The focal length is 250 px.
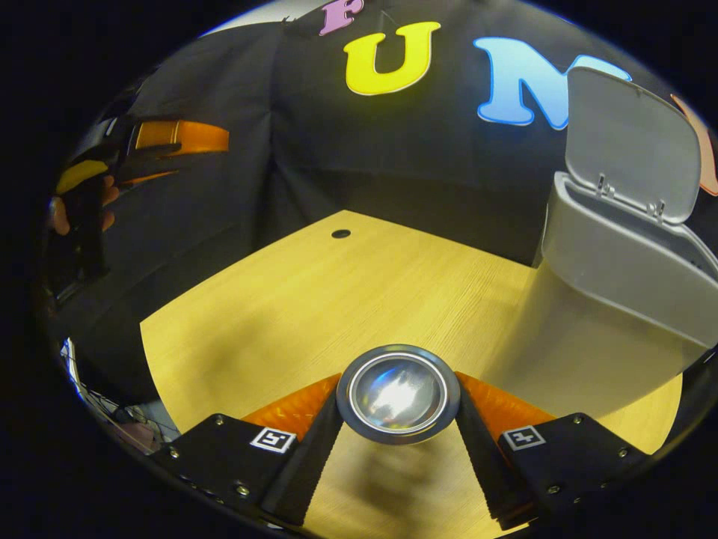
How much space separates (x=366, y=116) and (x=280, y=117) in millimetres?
422

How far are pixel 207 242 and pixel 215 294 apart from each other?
0.72 metres

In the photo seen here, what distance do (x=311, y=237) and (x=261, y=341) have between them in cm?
39.5

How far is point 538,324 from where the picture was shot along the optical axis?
0.13 metres

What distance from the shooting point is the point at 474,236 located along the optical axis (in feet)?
1.75

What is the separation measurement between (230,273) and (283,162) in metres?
0.56

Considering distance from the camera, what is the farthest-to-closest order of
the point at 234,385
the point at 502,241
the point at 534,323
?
the point at 502,241, the point at 234,385, the point at 534,323

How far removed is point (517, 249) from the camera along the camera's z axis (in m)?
0.47

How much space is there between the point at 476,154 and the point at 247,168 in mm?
827

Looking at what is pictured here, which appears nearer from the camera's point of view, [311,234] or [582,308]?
[582,308]

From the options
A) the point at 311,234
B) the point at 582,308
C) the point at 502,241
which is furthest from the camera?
the point at 311,234

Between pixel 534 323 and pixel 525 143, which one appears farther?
pixel 525 143

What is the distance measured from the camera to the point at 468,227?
53.2 cm

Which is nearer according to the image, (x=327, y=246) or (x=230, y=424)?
(x=230, y=424)

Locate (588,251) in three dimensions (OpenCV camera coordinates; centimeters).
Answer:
(12.1, -1.3, 8.4)

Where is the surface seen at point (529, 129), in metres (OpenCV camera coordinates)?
(0.303, -0.309, 0.287)

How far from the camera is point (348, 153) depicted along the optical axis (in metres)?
0.64

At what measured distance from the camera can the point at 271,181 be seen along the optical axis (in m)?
0.91

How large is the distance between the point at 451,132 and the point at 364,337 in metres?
0.50

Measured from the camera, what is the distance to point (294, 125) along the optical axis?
2.285ft

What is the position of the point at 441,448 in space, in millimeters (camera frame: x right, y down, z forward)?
(86, 240, 194)

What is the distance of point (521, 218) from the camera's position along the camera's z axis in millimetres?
417

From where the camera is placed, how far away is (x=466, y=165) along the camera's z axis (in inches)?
17.26
